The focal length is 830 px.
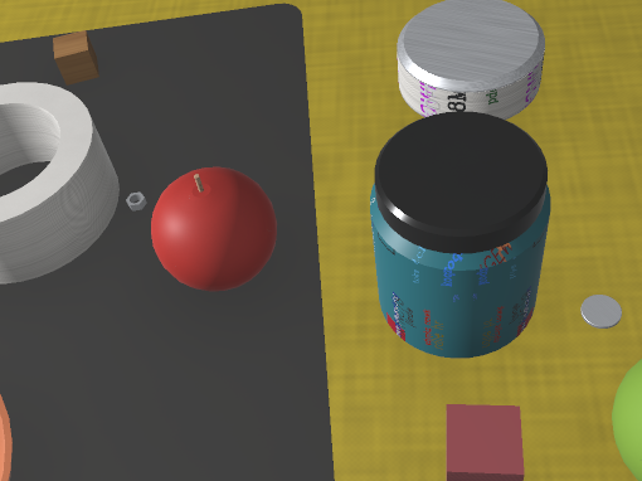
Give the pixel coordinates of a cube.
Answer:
[484,453]

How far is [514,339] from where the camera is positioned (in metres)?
0.390

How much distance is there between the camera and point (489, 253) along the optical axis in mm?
332

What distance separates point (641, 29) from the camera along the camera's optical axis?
1.723 ft

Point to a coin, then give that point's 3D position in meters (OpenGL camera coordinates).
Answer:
(601, 311), at (0.134, -0.034, -0.399)

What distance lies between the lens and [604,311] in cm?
39.8

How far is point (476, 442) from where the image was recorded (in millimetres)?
334

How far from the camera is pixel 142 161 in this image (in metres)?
0.502

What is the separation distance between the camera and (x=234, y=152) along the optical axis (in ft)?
1.633

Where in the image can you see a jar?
(460,232)

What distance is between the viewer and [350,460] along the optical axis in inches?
14.46
